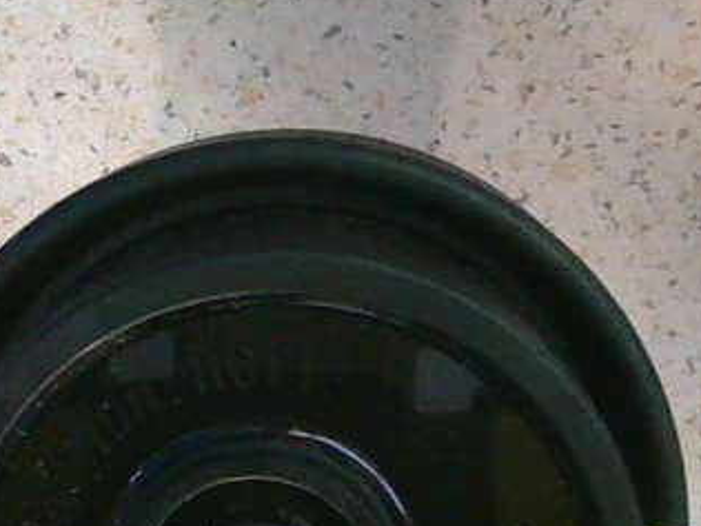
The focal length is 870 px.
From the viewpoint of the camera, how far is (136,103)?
0.651ft

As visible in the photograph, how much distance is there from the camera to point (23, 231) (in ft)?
0.297

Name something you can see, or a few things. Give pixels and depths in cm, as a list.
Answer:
- round black lid (282,478): 7.9 cm

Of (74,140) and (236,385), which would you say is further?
(74,140)

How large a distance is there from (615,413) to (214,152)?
52 mm

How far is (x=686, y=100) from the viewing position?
0.687ft

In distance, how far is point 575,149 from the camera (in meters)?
0.208

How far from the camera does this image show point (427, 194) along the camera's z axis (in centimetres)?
9.1

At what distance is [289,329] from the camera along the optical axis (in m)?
0.080

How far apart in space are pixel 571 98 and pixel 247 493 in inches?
6.02

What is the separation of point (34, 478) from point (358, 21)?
0.147 meters

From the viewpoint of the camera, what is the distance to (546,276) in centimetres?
9.4

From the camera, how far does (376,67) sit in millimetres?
203

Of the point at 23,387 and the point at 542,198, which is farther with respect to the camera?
the point at 542,198

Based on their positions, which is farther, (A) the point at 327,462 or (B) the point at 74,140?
(B) the point at 74,140

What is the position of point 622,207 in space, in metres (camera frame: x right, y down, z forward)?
(0.063, -0.013, 0.210)

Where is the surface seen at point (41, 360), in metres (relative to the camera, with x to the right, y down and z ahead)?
(-0.028, 0.009, 0.077)

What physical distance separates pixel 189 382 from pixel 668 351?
0.531 feet
